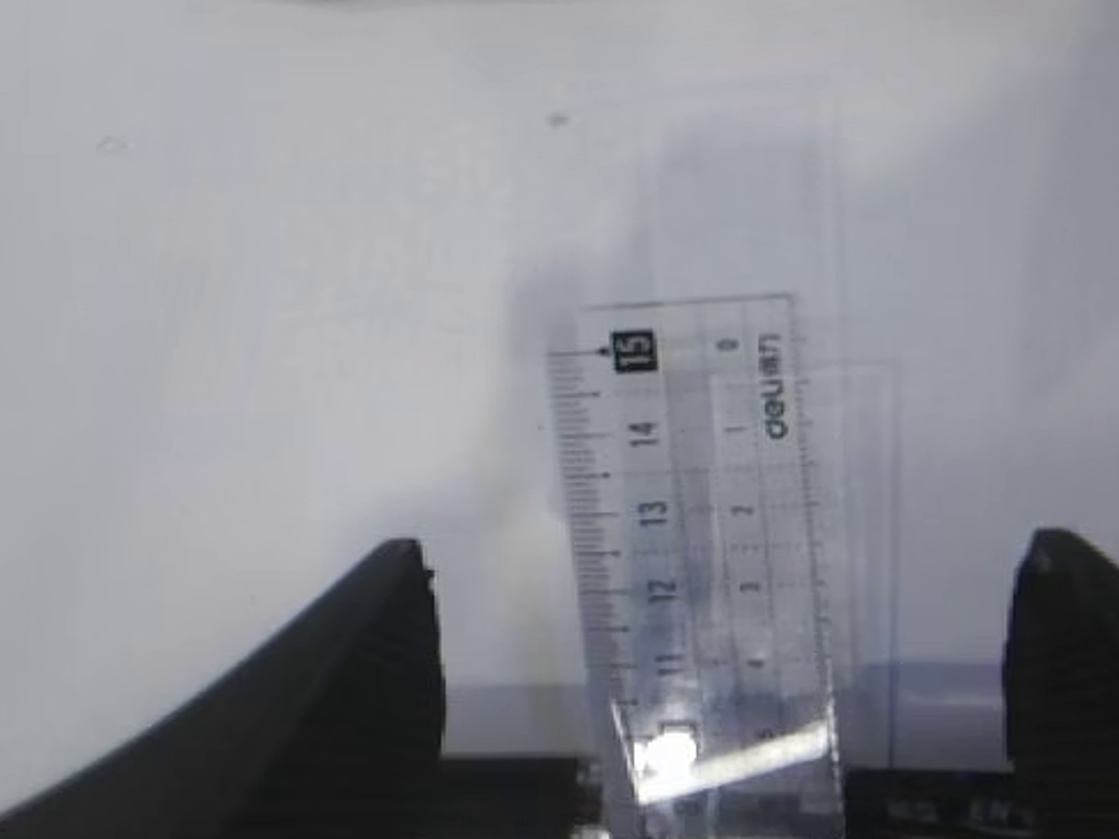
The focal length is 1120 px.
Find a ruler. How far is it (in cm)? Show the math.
Location: (688, 465)
Edges: (583, 631), (823, 604)
Span in the image = sqrt((823 - 583)**2 + (631 - 604)**2) = 242 px
Real span ~ 2.9 cm
Depth = focal length * real span / span in the image = 1120 * 2.9 / 242 = 13.4 cm
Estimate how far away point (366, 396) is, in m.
0.15
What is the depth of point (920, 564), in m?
0.15
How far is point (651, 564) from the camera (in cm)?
13.3
